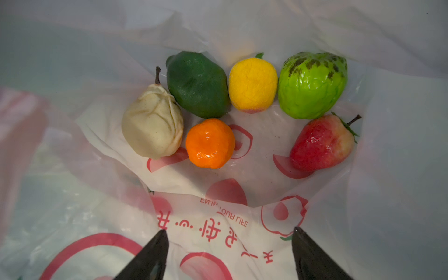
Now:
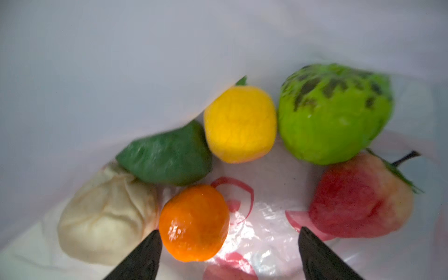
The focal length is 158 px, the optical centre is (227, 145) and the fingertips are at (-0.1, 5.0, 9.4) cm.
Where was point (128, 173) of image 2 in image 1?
[172, 95]
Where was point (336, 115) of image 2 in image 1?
[311, 80]
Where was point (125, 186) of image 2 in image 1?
[169, 102]
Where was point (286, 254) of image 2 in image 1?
[267, 183]
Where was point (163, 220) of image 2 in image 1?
[191, 133]
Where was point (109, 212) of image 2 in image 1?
[157, 113]
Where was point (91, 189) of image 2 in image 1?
[148, 95]
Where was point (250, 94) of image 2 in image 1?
[264, 64]
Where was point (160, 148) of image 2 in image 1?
[202, 80]
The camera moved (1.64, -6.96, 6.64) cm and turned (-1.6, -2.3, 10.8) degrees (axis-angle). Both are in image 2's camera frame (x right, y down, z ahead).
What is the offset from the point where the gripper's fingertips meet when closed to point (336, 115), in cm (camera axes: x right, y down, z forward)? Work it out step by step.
In image 1: (311, 80)
Lens distortion: small
With the camera's turn undone = (311, 80) rotated by (1.6, 2.3, -10.8) degrees = (306, 58)
Parallax in y = 58 − 115 = -57 px
Pixels from centre = 58 − 145 = -87 px
Depth = (focal length × move down − pixels from centre × move ahead) ÷ parallax = (158 × (-6.96) − (-87) × 6.64) ÷ (-57) = (-1099.68 − (-577.68)) ÷ (-57) = -522 ÷ (-57) = 9.2 cm
Right of the camera = (x − centre x) × depth ÷ focal length = (336 − 227) × 9.2 ÷ 158 = 6.3 cm
Down from the camera = (y − centre y) × depth ÷ focal length = (115 − 145) × 9.2 ÷ 158 = -1.7 cm
From the fingertips = (right, down, depth) − fingertips = (6.3, -1.7, 9.2) − (-0.1, 5.0, 9.4) = (6.4, -6.7, -0.2) cm
Between the fingers? no
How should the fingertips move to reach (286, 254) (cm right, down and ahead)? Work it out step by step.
In image 1: (267, 183)
Lens distortion: small
With the camera's turn undone = (267, 183) rotated by (1.6, 2.3, -10.8) degrees = (280, 170)
Parallax in y = 170 − 254 = -84 px
Pixels from centre = 170 − 145 = 25 px
Depth = (focal length × move down − pixels from centre × move ahead) ÷ parallax = (158 × (-6.96) − 25 × 6.64) ÷ (-84) = (-1099.68 − 166) ÷ (-84) = -1265.68 ÷ (-84) = 15.1 cm
Right of the camera ≈ 5.6 cm
Down from the camera ≈ 9.7 cm
From the fingertips = (right, down, depth) − fingertips = (5.6, 9.7, 15.1) − (-0.1, 5.0, 9.4) = (5.7, 4.7, 5.7) cm
Between the fingers? no
